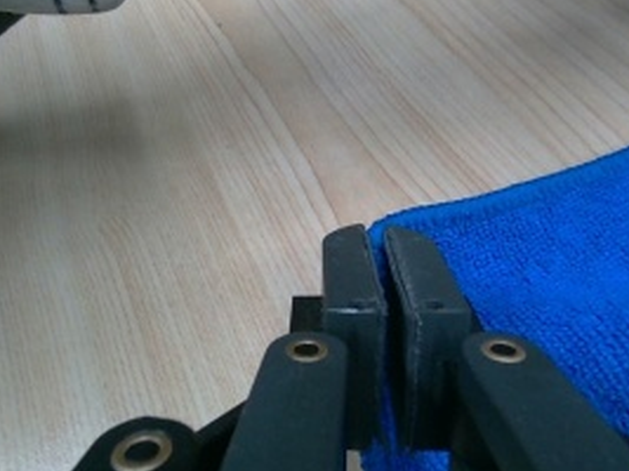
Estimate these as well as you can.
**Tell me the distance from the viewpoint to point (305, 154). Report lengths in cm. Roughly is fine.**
Estimated at 17 cm.

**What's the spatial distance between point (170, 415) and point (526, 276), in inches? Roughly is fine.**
They're about 4 in apart.

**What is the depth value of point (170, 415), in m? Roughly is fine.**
Roughly 0.13 m.

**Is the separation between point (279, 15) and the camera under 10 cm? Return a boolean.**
False

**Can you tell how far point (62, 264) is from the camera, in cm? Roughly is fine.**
The depth is 16 cm.

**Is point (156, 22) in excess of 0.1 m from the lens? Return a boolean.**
True

